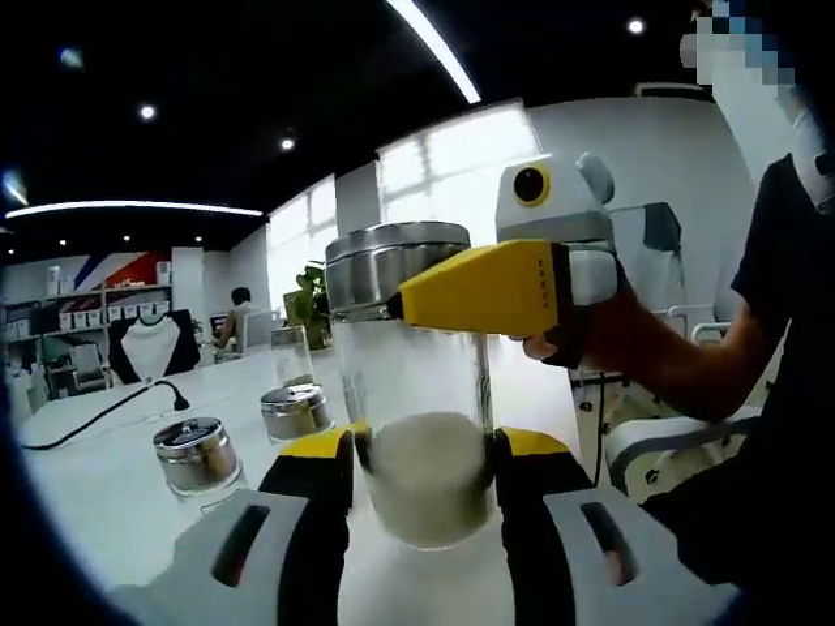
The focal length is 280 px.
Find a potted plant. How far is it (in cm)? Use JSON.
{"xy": [311, 307], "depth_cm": 93.6}
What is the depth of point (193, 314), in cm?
346.2
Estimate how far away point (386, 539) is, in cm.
11.7
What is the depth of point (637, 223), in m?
1.510
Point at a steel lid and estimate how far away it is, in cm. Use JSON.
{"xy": [410, 234], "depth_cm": 7.7}
